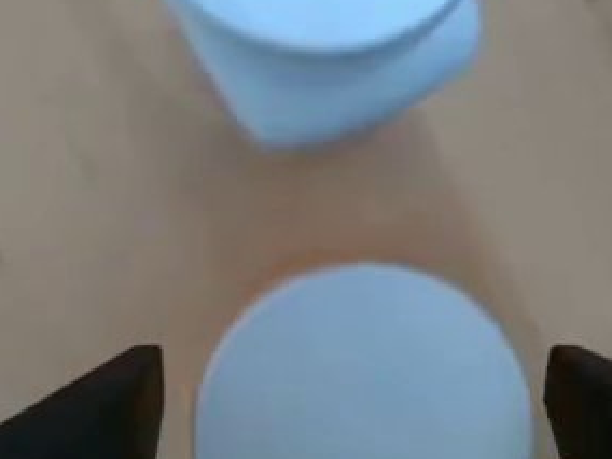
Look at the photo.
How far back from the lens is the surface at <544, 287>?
6.1 inches

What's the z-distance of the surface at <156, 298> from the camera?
6.0 inches

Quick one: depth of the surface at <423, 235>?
6.0 inches

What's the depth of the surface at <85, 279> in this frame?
6.0 inches

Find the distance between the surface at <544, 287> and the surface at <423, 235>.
1.2 inches

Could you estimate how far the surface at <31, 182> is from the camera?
5.9 inches

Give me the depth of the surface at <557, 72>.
5.9 inches

